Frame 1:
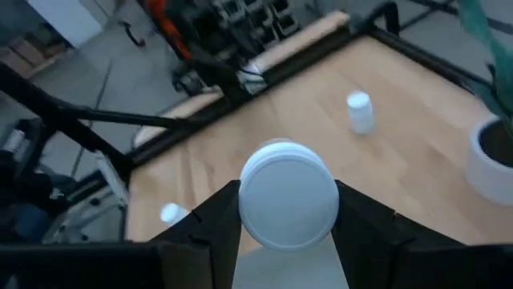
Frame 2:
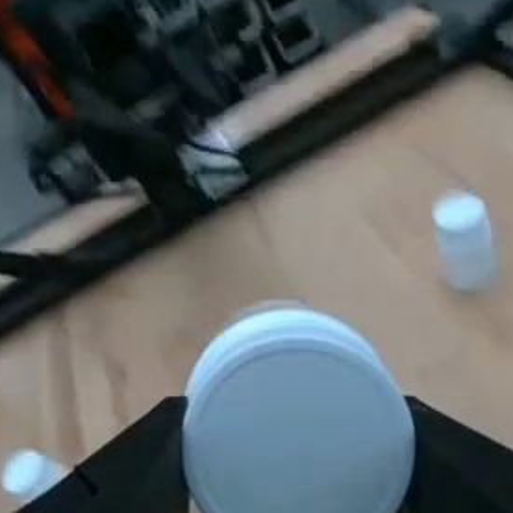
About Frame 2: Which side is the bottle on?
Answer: right
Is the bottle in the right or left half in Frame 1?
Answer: right
